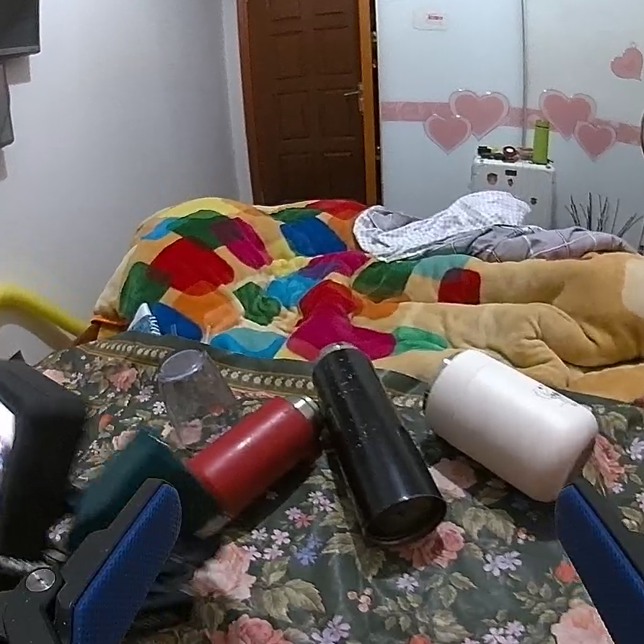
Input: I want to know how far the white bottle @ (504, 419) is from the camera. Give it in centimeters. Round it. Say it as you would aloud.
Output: Thirty-three centimetres
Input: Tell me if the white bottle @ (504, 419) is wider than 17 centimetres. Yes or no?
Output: No
